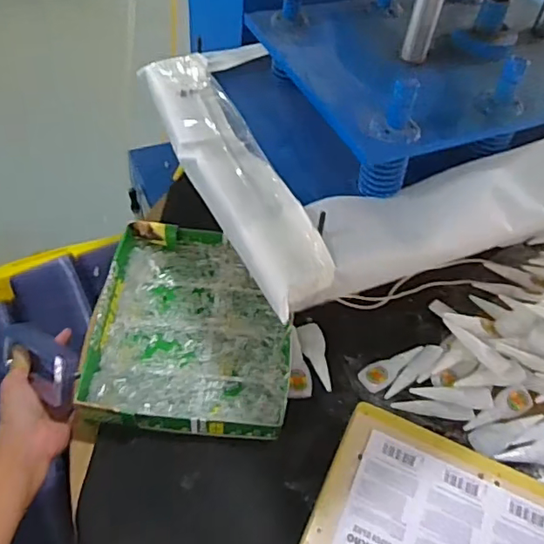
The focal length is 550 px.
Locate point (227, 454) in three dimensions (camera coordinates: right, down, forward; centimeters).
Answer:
(-4.5, 18.1, 54.9)

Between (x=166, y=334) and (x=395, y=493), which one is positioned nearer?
(x=395, y=493)

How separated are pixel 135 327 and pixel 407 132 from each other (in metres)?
0.364

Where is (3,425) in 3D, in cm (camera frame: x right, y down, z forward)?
(-25.2, 14.4, 52.1)

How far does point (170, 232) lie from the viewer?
0.694 metres

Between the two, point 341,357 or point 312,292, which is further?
point 341,357

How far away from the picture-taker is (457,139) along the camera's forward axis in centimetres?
56.4

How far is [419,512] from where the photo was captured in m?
0.501

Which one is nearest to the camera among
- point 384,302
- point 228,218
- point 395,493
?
point 395,493

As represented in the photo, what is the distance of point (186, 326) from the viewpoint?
2.111 ft

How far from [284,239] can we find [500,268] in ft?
1.164

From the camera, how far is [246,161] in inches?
22.93

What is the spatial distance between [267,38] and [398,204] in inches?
9.75

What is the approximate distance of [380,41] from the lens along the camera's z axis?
2.110 feet

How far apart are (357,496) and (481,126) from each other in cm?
38.7

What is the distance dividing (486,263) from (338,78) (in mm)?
330

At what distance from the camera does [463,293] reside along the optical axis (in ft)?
2.315

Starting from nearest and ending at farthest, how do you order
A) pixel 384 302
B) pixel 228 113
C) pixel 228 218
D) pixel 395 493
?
pixel 395 493, pixel 228 218, pixel 228 113, pixel 384 302

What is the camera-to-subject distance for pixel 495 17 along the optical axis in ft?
2.078

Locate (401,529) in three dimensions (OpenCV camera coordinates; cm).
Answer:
(11.4, 22.8, 49.1)

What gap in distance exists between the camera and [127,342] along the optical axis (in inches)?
24.72

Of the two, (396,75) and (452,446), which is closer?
(452,446)

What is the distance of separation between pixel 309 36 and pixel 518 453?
0.508 meters
